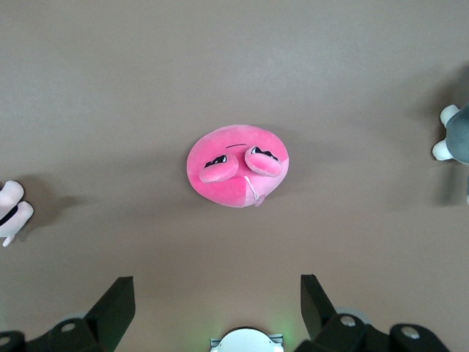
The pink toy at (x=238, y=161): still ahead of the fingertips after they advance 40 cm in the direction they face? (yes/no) No
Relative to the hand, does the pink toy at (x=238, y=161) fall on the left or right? right
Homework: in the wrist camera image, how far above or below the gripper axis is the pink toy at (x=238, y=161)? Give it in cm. up by 5.1
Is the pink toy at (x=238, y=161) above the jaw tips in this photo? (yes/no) Yes
